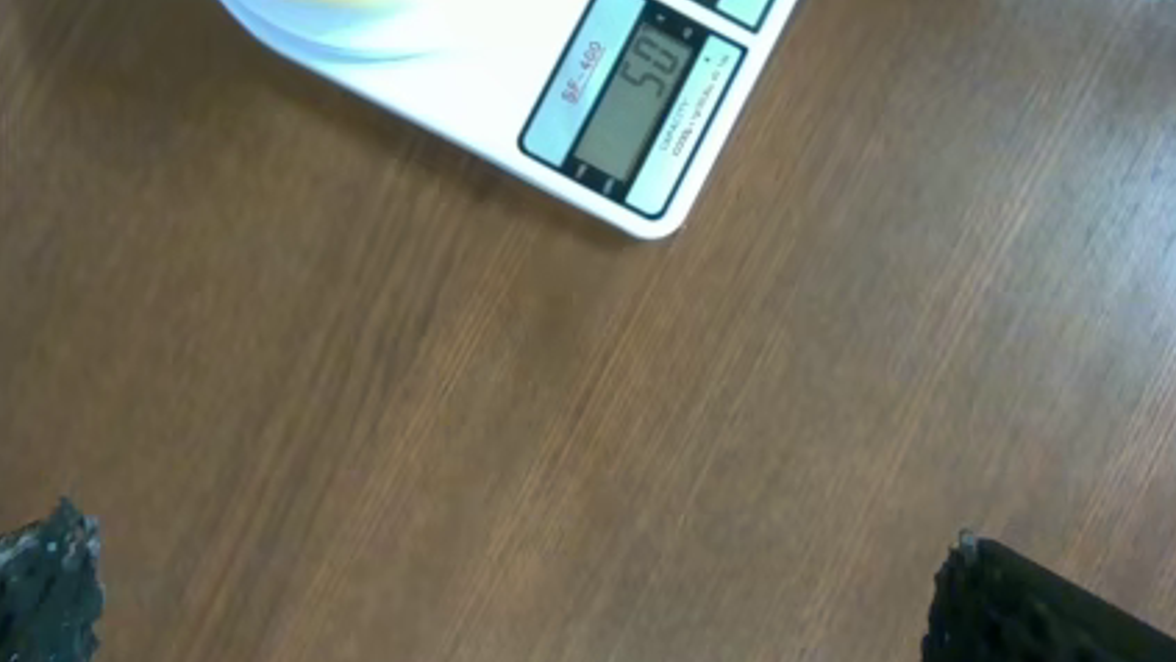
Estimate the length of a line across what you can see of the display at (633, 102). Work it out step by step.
Physical size ≈ 5.1 cm
Edge pixels: (599, 168), (669, 35)
Apparent size = √((669 − 599)² + (168 − 35)²) = 150 px
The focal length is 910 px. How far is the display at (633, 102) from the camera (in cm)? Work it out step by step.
Distance from the camera = focal length × physical size / apparent size = 910 × 5.1 / 150 = 30.9 cm
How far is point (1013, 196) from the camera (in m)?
0.313
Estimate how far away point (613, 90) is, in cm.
30.6
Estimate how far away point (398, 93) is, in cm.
30.6
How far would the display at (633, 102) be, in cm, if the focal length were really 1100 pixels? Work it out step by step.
Distance from the camera = focal length × physical size / apparent size = 1100 × 5.1 / 150 = 37.4 cm
